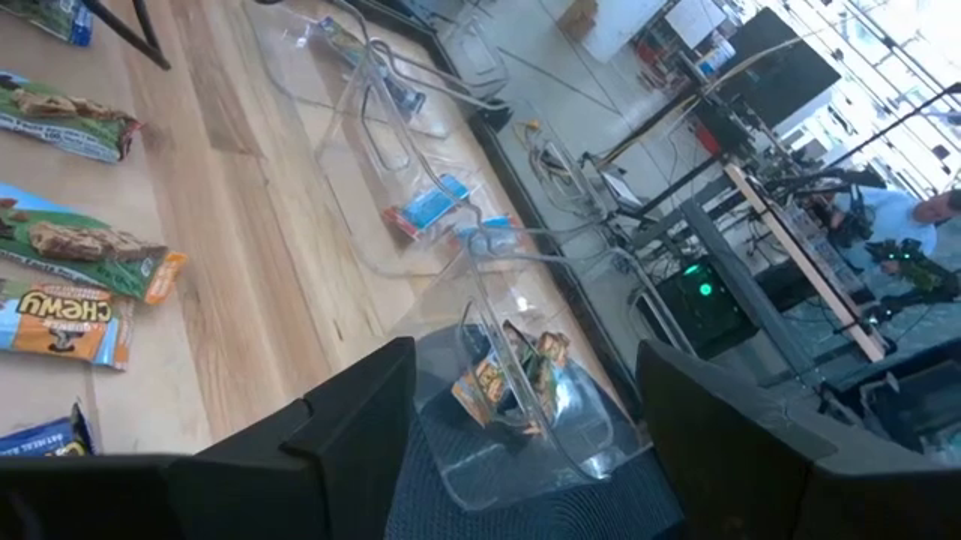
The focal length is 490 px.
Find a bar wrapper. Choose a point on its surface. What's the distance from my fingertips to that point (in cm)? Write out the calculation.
Where the fingertips would meet: pixel (529, 357), depth ≈ 10.9 cm
Bar wrapper: pixel (57, 240), depth ≈ 23.6 cm
Forward = object depth − fingertip depth = 23.6 − 10.9 = 12.7 cm
Right of the fingertips ≈ -21.8 cm
Down from the fingertips ≈ -3.5 cm
Distance = √(forward² + right² + down²) = √(12.7² + (-21.8)² + (-3.5)²) = 25.5 cm
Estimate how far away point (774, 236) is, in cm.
273.0
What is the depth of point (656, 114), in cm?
339.9
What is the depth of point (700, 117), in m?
3.00
